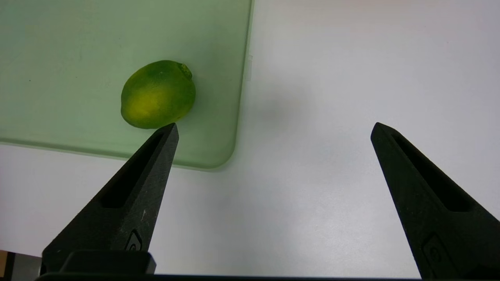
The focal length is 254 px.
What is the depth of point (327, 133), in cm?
29.0
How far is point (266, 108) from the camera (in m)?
0.30
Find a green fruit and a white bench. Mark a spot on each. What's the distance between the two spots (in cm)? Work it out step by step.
Green fruit: pixel (159, 94), depth ≈ 25.1 cm
White bench: pixel (297, 203), depth ≈ 29.1 cm
Offset in the image plane ≈ 18.6 cm
Depth offset = 29.1 − 25.1 = 4.0 cm
Straight-line distance = √(offset in the image plane² + depth offset²) = √(18.6² + 4.0²) = 19.0 cm
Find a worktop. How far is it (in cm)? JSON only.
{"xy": [312, 187], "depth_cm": 29.0}
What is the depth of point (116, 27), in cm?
32.3
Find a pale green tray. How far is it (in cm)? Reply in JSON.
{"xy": [211, 128], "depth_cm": 30.5}
